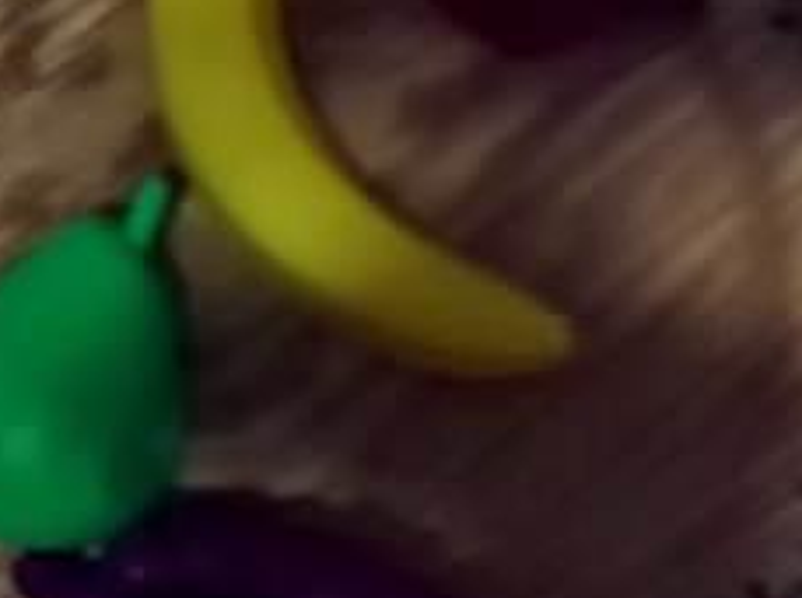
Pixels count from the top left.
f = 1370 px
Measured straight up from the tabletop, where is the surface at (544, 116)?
0 millimetres
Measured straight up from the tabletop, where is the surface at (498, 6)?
26 millimetres
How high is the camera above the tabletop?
335 millimetres
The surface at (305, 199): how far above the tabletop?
34 millimetres
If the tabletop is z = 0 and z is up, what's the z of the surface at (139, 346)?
33 millimetres
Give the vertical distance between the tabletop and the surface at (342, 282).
35 millimetres
